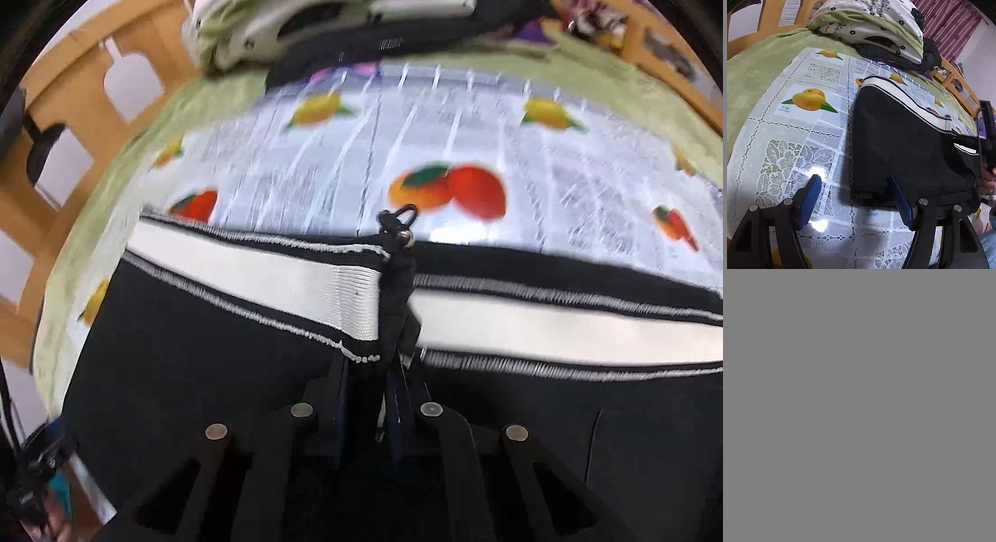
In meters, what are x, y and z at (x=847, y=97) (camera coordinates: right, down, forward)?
(-0.025, -0.070, 0.232)

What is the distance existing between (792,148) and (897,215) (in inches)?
5.91

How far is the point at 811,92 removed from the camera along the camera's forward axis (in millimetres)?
200

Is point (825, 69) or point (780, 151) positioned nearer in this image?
point (780, 151)

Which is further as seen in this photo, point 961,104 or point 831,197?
point 961,104

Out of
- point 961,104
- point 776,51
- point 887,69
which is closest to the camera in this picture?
point 776,51

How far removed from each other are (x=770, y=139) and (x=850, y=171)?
0.10 meters

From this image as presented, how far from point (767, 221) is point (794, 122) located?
123mm

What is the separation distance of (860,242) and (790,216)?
8.6 cm

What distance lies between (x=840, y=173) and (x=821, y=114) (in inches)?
3.62

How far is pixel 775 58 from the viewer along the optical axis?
0.730 ft

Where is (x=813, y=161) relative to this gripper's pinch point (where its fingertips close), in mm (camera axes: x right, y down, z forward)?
(-46, -15, 2)

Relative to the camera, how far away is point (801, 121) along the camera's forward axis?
0.15m

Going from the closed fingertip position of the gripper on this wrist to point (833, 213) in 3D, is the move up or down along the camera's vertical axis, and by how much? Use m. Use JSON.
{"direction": "down", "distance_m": 0.033}

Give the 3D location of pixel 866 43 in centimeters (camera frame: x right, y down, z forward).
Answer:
(3.1, -44.0, 50.5)

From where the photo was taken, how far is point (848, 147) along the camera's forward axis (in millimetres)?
162

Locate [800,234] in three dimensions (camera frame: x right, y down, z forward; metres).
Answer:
(-0.055, 0.089, 0.079)

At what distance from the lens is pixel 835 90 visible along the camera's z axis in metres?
0.23

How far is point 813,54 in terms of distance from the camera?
29.8cm

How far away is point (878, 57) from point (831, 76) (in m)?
0.35

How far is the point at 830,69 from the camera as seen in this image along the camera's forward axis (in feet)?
0.91

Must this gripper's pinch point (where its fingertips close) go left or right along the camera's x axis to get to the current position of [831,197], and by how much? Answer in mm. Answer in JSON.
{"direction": "left", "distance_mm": 24}

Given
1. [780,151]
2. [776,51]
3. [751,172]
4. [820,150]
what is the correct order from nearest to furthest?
[751,172] → [780,151] → [820,150] → [776,51]

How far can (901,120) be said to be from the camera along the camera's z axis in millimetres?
216

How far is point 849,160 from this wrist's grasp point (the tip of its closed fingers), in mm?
29

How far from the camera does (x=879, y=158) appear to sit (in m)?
0.14

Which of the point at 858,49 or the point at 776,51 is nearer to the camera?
the point at 776,51
